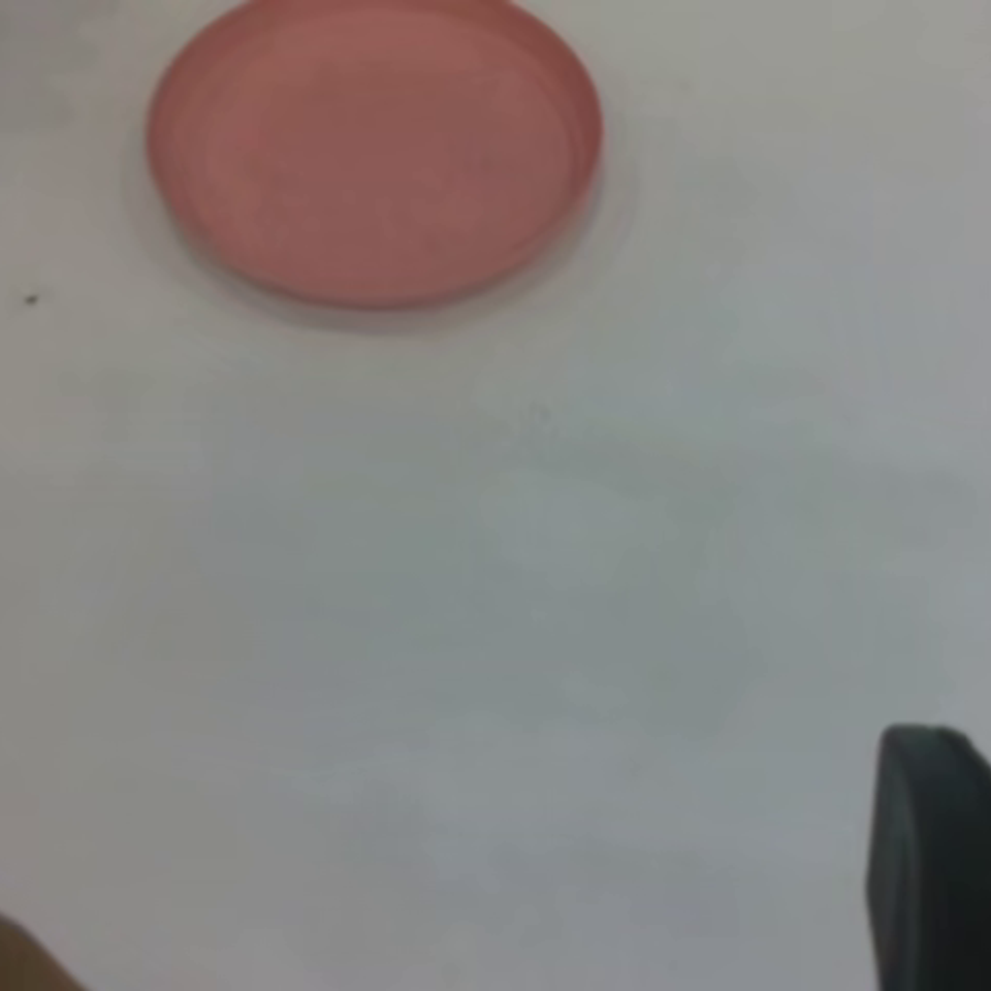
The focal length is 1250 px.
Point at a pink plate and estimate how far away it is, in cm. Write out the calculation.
Location: (364, 153)
Edge pixels: (149, 153), (599, 153)
Span in the image = 599 - 149 = 450 px
Physical span: about 20.1 cm
Distance from the camera = focal length * physical span / span in the image = 1250 * 20.1 / 450 = 55.8 cm
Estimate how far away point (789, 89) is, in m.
0.62
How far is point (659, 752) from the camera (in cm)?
44.0
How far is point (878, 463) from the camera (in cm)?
50.5
